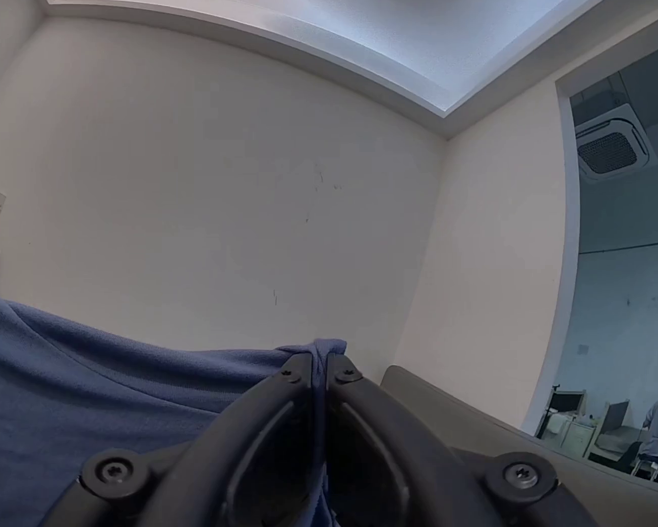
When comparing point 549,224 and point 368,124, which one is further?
point 368,124

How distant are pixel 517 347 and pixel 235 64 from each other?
185.0 cm

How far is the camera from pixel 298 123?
136.5 centimetres

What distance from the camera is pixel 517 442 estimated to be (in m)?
0.58

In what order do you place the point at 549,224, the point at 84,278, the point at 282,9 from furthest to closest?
the point at 282,9 > the point at 84,278 > the point at 549,224

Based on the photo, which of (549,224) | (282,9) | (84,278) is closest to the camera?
(549,224)

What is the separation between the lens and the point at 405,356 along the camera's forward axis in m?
1.37

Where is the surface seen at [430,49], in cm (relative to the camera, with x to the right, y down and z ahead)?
(62.4, -126.7, 132.7)

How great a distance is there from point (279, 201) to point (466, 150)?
1.07m

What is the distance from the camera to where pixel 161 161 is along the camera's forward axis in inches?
46.29

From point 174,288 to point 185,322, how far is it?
6.38 inches

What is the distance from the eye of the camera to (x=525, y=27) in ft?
3.01

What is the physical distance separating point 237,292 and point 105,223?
2.454 ft

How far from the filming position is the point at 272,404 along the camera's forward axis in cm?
7.8

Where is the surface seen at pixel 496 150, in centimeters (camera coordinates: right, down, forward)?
(81.0, -52.5, 115.0)

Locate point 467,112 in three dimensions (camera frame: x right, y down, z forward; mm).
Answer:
(780, -818, 1321)

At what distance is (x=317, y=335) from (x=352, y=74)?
54.41 inches

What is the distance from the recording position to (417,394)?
3.555 ft

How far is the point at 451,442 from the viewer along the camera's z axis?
0.79m

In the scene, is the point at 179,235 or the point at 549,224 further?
the point at 179,235

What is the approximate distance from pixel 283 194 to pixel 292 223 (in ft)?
0.49

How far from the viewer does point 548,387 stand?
657 mm
